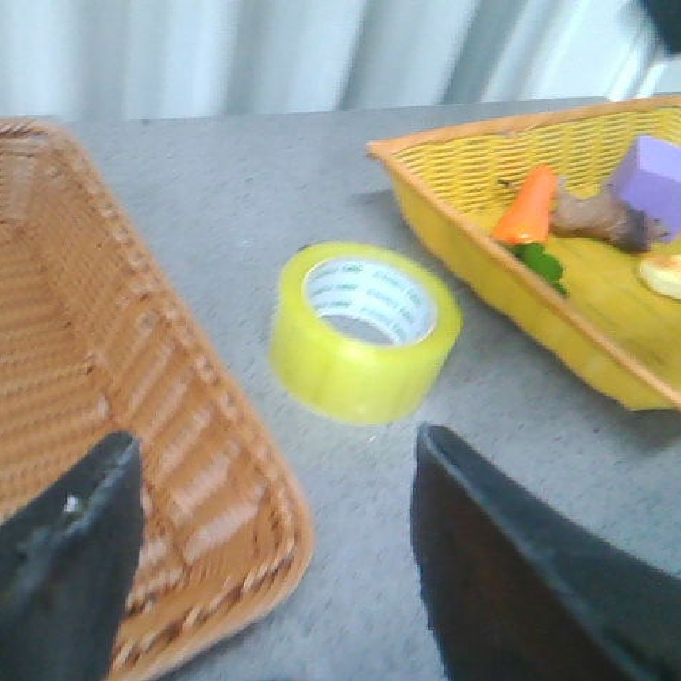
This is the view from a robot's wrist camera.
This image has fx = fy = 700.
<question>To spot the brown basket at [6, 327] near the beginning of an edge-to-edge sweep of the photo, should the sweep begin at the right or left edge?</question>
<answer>left</answer>
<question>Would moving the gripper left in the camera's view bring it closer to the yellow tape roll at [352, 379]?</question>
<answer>no</answer>
